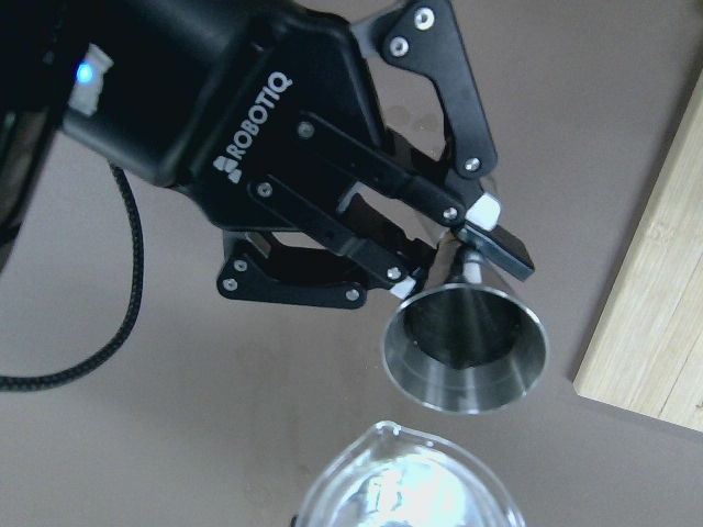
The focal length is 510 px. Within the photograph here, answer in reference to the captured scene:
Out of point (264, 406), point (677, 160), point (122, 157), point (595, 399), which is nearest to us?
point (122, 157)

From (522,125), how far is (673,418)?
0.256 meters

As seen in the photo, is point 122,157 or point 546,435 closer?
point 122,157

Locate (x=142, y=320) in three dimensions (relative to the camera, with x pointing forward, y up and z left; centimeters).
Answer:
(50.5, -5.8, 20.9)

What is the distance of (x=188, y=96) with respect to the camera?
0.462 ft

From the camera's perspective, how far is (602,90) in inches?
13.85

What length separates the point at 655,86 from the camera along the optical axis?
0.344 metres

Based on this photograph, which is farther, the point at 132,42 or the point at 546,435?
the point at 546,435

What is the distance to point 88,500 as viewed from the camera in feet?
1.982

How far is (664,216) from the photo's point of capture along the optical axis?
0.352 meters

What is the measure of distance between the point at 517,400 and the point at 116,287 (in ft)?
1.473

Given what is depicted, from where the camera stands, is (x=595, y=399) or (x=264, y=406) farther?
(x=264, y=406)

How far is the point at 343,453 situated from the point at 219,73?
1.409 feet

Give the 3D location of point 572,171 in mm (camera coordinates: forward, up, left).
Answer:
(372, 66, -161)

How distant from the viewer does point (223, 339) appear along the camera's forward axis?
0.489 m

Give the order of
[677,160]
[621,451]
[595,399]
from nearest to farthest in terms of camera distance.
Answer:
[677,160] → [595,399] → [621,451]

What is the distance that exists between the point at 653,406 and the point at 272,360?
1.059 ft

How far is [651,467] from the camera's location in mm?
427

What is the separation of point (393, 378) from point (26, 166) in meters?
0.109

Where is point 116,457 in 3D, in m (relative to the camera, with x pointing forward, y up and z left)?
(0.571, -0.220, 0.266)

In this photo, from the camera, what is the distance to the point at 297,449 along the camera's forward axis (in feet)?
1.669

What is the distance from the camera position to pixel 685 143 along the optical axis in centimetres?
33.6
